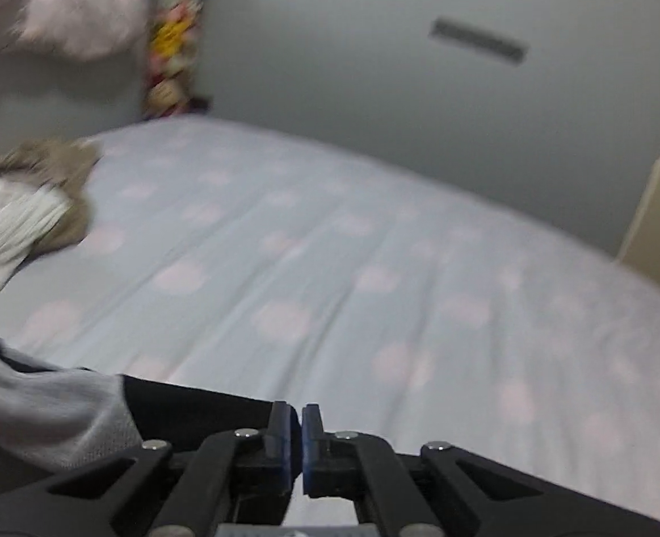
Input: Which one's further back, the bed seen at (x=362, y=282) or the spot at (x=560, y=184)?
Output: the spot at (x=560, y=184)
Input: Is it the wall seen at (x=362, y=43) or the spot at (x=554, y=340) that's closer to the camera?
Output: the spot at (x=554, y=340)
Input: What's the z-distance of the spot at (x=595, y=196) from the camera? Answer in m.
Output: approx. 1.49 m
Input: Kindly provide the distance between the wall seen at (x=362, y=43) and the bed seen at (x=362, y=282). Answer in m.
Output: approx. 1.41 m
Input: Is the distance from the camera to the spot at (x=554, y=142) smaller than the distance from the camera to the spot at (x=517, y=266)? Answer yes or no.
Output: no
